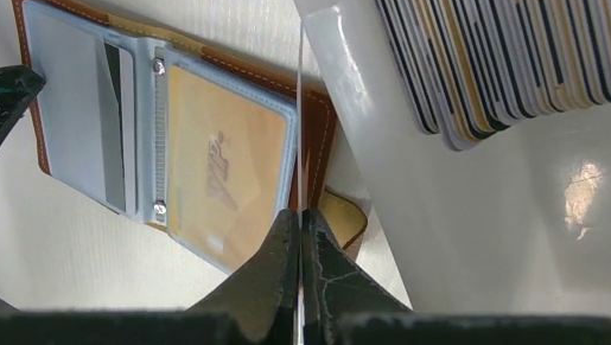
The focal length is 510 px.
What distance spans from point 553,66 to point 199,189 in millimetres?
176

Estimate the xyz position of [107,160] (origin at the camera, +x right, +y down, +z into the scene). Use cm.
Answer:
(-9.7, -0.6, 25.0)

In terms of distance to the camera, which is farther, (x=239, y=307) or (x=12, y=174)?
(x=12, y=174)

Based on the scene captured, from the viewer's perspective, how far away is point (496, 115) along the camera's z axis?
0.080m

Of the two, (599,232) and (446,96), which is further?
(599,232)

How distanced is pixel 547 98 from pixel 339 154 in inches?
4.70

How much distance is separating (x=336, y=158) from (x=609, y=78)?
0.419 feet

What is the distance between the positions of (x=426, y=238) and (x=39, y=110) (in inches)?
9.33

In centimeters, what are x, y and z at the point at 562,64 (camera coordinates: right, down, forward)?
(3.6, -1.5, 7.2)

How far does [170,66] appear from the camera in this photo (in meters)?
0.205

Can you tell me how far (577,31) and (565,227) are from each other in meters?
0.108

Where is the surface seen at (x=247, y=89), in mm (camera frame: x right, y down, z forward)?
(-22, -31, 191)

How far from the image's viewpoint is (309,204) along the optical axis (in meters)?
0.206

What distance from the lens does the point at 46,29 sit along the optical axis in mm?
228

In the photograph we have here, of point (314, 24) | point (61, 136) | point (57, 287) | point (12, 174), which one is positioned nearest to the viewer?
point (314, 24)

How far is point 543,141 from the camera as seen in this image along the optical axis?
0.498 feet

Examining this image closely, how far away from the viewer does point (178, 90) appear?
20.8 cm

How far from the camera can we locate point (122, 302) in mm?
323

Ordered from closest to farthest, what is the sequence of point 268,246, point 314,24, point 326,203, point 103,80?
point 314,24 → point 268,246 → point 326,203 → point 103,80

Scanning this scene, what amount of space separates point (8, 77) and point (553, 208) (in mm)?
229

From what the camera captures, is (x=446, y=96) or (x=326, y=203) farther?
(x=326, y=203)

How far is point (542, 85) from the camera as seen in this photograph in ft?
0.245

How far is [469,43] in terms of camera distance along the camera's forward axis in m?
0.076
